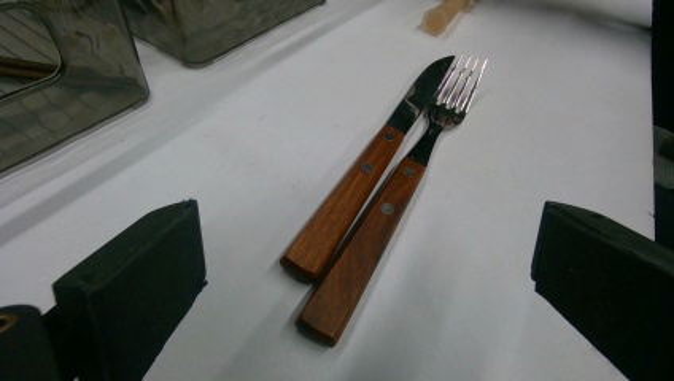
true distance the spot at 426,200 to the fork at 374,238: 4 cm.
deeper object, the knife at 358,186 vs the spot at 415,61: The spot at 415,61.
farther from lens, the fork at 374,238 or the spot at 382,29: The spot at 382,29.
